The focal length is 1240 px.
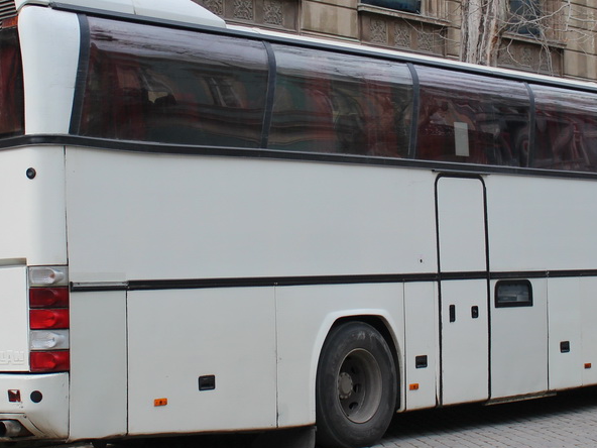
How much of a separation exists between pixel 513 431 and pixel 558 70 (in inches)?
751

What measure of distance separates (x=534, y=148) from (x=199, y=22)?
4515 millimetres

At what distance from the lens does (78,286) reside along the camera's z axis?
844 cm

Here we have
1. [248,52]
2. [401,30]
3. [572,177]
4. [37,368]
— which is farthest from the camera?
[401,30]

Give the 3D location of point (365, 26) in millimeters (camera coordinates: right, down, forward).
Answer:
(1337, -3929, 24718)

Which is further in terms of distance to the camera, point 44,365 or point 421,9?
point 421,9

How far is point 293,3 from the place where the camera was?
23.3 m

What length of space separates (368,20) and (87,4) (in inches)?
650

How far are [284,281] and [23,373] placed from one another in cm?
246

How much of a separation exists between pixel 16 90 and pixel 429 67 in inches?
176

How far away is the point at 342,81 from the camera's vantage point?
10555mm

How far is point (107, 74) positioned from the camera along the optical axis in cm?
872

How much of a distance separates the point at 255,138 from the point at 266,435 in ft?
8.11

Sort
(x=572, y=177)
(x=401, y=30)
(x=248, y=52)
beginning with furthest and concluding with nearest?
(x=401, y=30), (x=572, y=177), (x=248, y=52)

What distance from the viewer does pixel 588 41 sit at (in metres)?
30.7

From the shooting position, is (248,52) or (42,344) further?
(248,52)

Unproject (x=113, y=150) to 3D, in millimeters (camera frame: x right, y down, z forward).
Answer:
(-1297, -513, 8739)

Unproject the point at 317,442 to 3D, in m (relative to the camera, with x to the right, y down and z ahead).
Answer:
(0.16, 1.85, 10.58)

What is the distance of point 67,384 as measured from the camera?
8.28 m

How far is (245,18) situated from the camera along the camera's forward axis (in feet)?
73.4

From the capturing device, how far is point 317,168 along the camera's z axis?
10.3 meters

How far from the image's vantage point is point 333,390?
10256 millimetres
